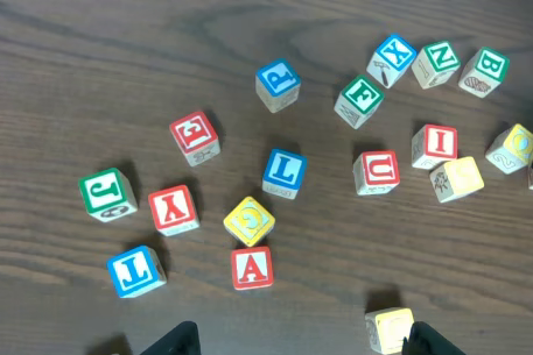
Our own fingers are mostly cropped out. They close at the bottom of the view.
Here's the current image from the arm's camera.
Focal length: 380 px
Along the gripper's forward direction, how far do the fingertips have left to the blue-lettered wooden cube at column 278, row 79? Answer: 27.4cm.
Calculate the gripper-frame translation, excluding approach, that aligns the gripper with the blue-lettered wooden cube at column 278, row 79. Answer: 1.9cm to the left, 2.9cm up.
